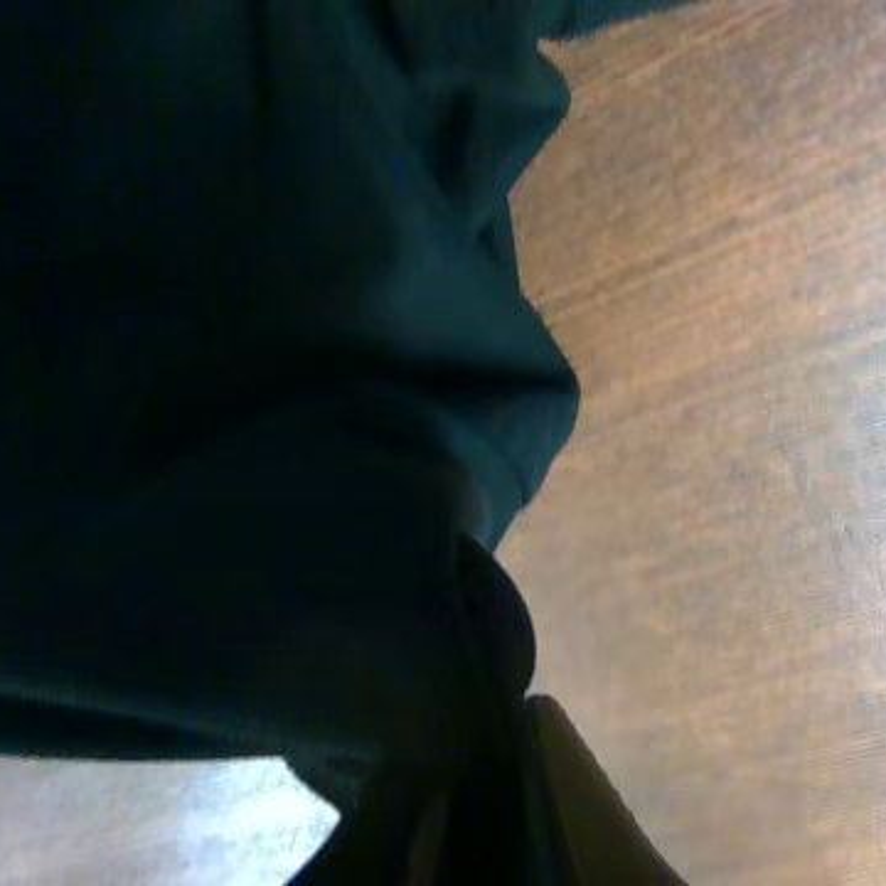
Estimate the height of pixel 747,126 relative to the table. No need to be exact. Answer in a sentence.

Its height is 0 cm.

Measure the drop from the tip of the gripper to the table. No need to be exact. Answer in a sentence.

I'd estimate 9 cm.

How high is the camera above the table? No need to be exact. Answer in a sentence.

The camera is at 16 cm.

